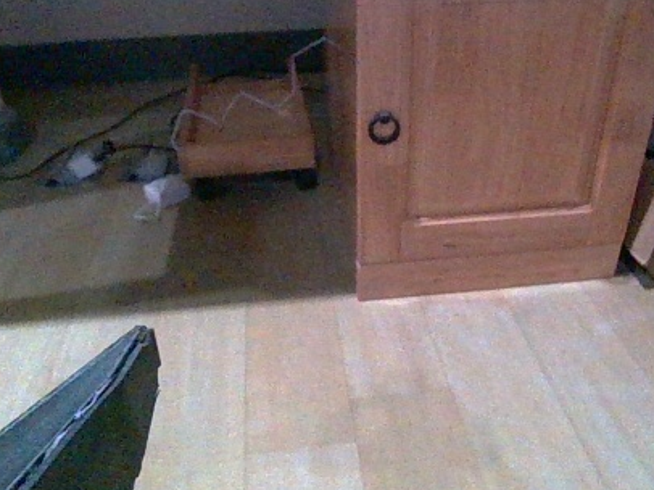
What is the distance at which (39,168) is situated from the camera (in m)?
1.402

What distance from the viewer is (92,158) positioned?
1.412 metres

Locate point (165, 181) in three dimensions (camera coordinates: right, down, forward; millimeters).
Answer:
(-326, -130, 1311)

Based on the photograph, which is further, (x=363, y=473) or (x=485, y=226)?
(x=485, y=226)

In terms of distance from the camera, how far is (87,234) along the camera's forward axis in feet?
3.805

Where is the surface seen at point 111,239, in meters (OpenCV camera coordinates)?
(-0.374, -0.011, 1.139)

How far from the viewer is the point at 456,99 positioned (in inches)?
31.94

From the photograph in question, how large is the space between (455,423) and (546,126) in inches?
15.90

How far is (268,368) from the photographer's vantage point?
85.8 centimetres

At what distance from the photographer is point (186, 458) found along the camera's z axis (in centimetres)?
74.6

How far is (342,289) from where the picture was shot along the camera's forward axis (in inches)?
38.98

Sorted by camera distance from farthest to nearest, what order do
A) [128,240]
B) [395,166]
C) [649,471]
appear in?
[128,240] → [395,166] → [649,471]

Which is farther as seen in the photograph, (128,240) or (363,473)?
(128,240)

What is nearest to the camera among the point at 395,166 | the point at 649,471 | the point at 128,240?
the point at 649,471

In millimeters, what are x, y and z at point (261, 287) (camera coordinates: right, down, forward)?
(-99, 65, 1000)

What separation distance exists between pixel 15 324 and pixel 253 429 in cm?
42.5

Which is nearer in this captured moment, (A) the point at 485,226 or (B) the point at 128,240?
(A) the point at 485,226

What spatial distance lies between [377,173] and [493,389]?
12.45 inches

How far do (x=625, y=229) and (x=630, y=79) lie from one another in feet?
0.761

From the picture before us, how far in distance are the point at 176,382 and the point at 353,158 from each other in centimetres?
37.7

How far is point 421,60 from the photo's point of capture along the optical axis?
2.561 feet

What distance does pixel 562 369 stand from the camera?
2.721ft

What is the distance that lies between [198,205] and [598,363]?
2.447 ft
